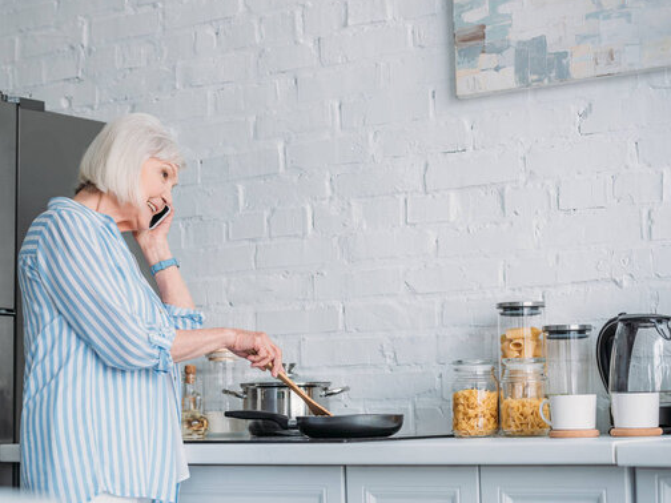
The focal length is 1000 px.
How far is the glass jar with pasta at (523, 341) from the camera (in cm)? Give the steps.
Opposite edges: (497, 303), (500, 374)
Actual span ≈ 17.3 cm
Apparent span = √((500 − 497)² + (374 − 303)²) = 71 px
Distance = focal length × actual span / apparent span = 1000 × 17.3 / 71 = 243.7 cm
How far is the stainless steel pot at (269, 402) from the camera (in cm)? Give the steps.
Opposite edges: (222, 390), (346, 390)
Actual span ≈ 31.9 cm
Apparent span = 346 − 222 = 124 px
Distance = focal length × actual span / apparent span = 1000 × 31.9 / 124 = 257.3 cm
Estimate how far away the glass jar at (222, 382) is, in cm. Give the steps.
Opposite edges: (221, 350), (224, 437)
Actual span ≈ 24.0 cm
Apparent span = √((224 − 221)² + (437 − 350)²) = 87 px
Distance = focal length × actual span / apparent span = 1000 × 24.0 / 87 = 275.9 cm
